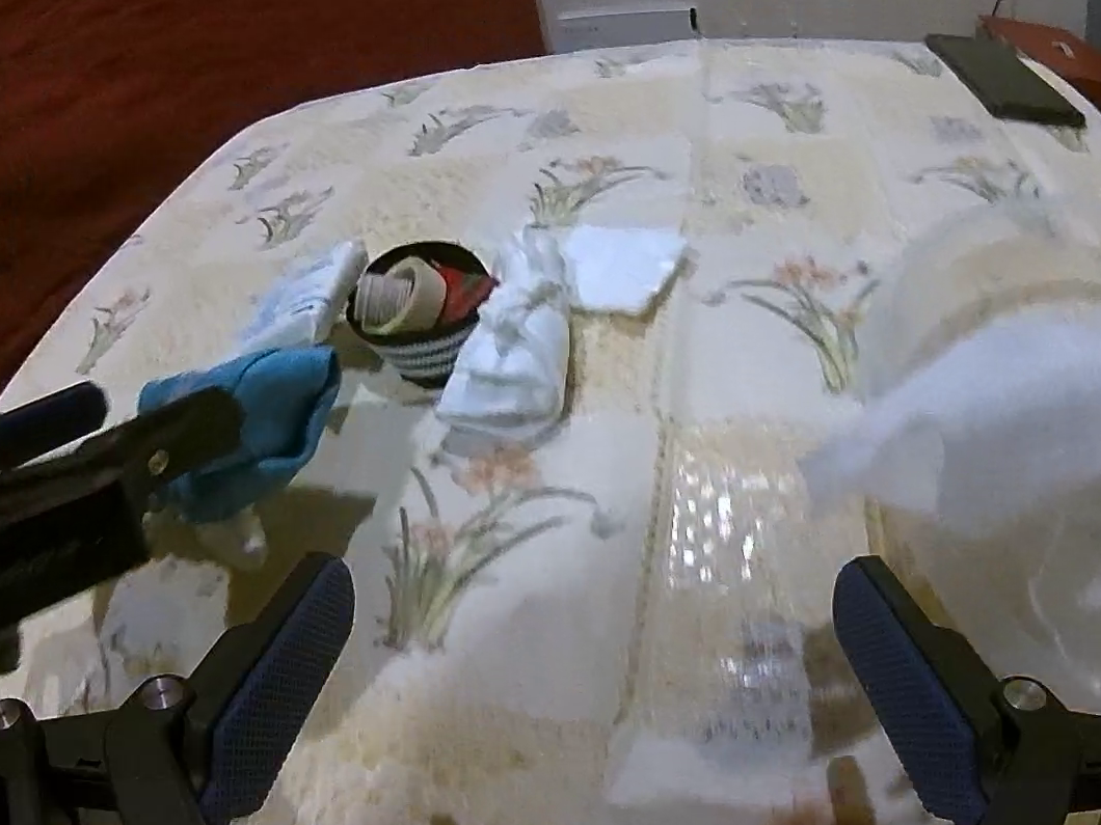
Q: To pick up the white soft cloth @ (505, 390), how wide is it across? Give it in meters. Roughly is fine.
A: Approximately 0.03 meters.
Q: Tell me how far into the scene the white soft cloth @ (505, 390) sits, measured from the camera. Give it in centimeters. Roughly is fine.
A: Approximately 21 centimeters.
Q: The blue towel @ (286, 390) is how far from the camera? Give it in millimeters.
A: Approximately 180 millimeters.
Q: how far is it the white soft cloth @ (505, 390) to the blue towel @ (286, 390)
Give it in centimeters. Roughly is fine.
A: Approximately 7 centimeters.
